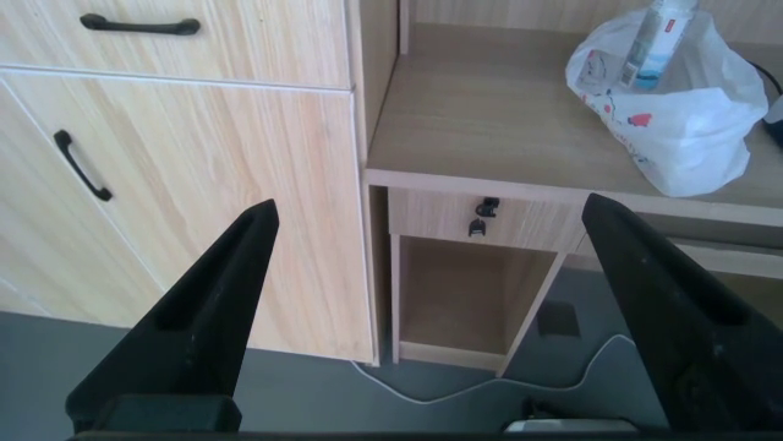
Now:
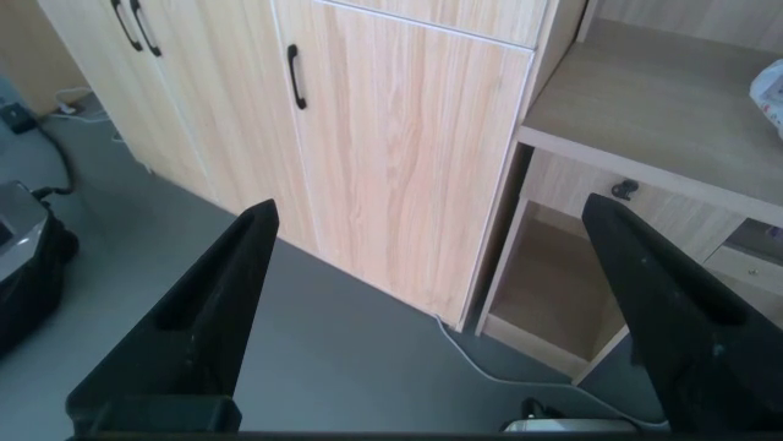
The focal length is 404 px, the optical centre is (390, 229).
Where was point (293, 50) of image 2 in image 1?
[63, 137]
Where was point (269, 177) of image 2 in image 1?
[104, 278]
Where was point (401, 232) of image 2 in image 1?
[280, 296]
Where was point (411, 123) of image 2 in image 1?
[246, 189]
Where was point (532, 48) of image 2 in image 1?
[349, 88]
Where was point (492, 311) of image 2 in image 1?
[402, 339]
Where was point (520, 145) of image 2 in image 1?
[372, 187]
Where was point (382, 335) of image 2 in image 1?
[297, 401]
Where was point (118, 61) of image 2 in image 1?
out of view
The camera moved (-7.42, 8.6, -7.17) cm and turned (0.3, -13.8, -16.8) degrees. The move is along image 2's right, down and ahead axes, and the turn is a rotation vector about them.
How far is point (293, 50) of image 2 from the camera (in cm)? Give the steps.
Match in image 1: (63, 137)
Lens distortion: small
Without the rotation = (63, 137) rotated by (-0.3, 13.8, 16.8) degrees = (232, 86)
Disparity in x = 232 - 293 = -61 px
Pixels from centre = 232 - 390 = -158 px
Depth = (focal length · move right - pixels from centre · move ahead) / disparity = (404 · (-7.42) - (-158) · (-7.17)) / (-61) = (-2997.68 - 1132.86) / (-61) = -4130.54 / (-61) = 67.7 cm
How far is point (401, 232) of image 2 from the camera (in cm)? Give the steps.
Match in image 1: (280, 296)
Lens distortion: small
Without the rotation = (280, 296) rotated by (-0.3, 13.8, 16.8) degrees = (364, 276)
Disparity in y = 276 - 232 = 44 px
Pixels from centre = 276 - 229 = 47 px
Depth = (focal length · move down - pixels from centre · move ahead) / disparity = (404 · 8.6 - 47 · (-7.17)) / 44 = (3474.4 - (-336.99)) / 44 = 3811.39 / 44 = 86.6 cm
